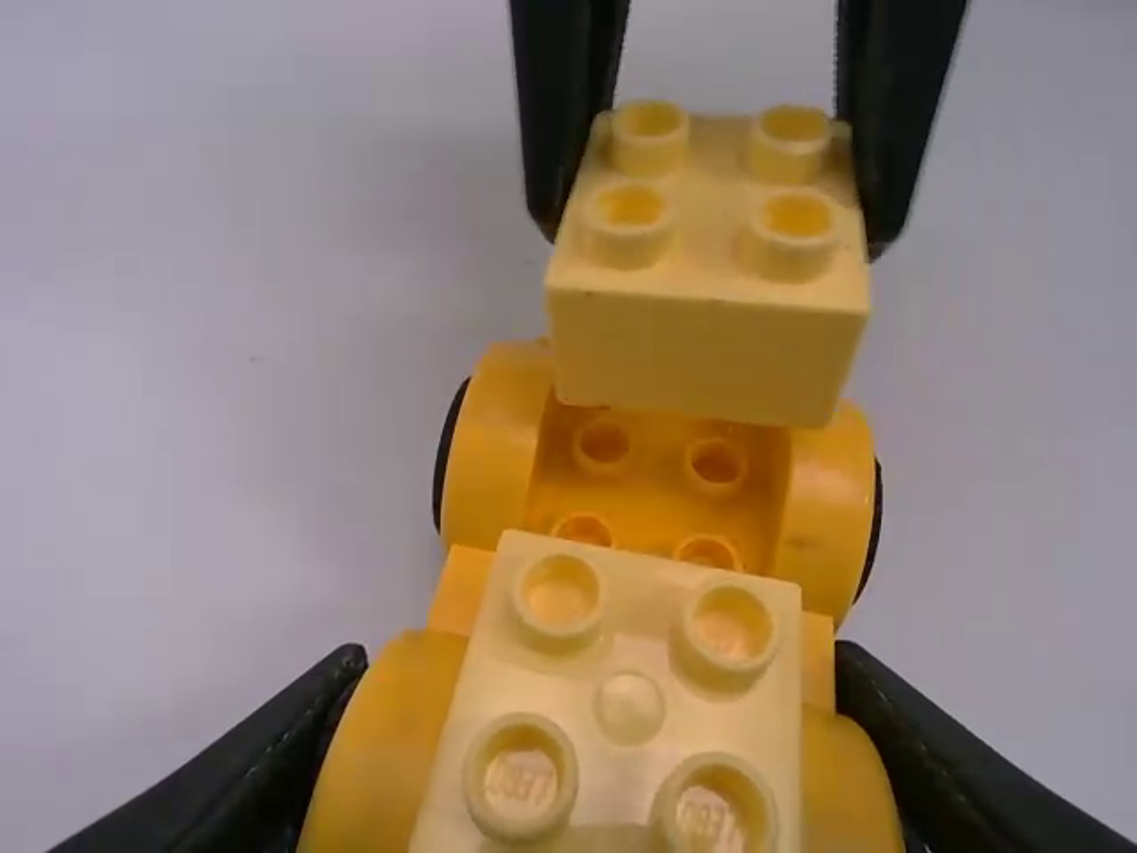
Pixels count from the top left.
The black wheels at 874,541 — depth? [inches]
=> 3.8 inches
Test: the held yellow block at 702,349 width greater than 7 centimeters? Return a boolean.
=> false
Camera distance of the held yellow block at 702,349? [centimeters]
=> 7.3 centimeters
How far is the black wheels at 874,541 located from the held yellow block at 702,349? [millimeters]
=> 44 millimeters
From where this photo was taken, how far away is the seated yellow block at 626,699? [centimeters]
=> 6.3 centimeters
